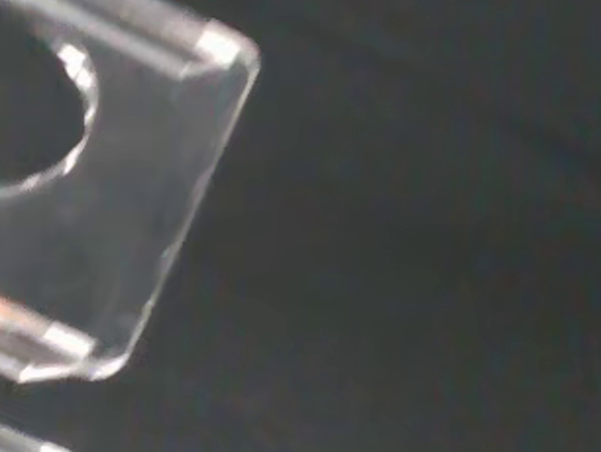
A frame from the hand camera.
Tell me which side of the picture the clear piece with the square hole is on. The hole in the clear piece is round rather than square, and the piece is on the left side.
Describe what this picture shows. A clear plastic piece with rounded corners and a round hole reaches in from the left over a plain, dark background.
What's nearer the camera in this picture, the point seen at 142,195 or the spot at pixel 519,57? The point seen at 142,195
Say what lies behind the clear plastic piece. A plain dark grey surface lies behind the clear plastic piece.
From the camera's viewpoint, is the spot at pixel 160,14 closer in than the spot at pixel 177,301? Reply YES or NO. NO
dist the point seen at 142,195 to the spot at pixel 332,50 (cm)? Roughly 12.4 cm
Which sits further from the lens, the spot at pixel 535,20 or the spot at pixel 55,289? The spot at pixel 535,20
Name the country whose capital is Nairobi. Nairobi is the capital of Kenya.
